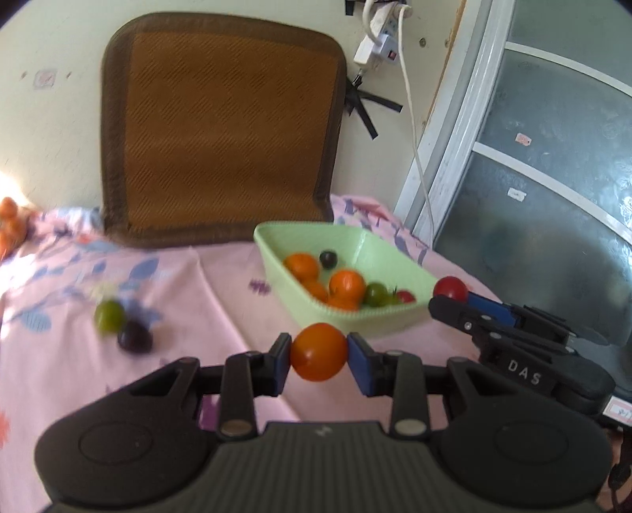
If I'm looking through this camera, how far away is the brown woven cushion at x=221, y=130?
A. 21.0cm
B. 37.1cm
=> B
Guess how far the green tomato at x=375, y=294 is from the lens.
A. 30.9cm
B. 284.4cm
C. 135.7cm
D. 64.8cm
=> A
Which one's further back, the green fruit at x=110, y=315 or the orange tomato at x=319, y=352?
A. the orange tomato
B. the green fruit
=> B
Which is nearer in depth, the pale green basket at x=356, y=315 or pixel x=277, y=217?
A. the pale green basket at x=356, y=315
B. pixel x=277, y=217
=> A
Is the dark round fruit at x=328, y=258 or the dark purple fruit at x=135, y=336 the nearer one?
A. the dark purple fruit
B. the dark round fruit
=> A
For pixel x=471, y=143 and pixel x=150, y=96, which is farther from the camera?
A. pixel x=150, y=96
B. pixel x=471, y=143
=> B
Which one is more distant from the lens: pixel x=160, y=210 or pixel x=501, y=345?
A. pixel x=501, y=345
B. pixel x=160, y=210
=> B
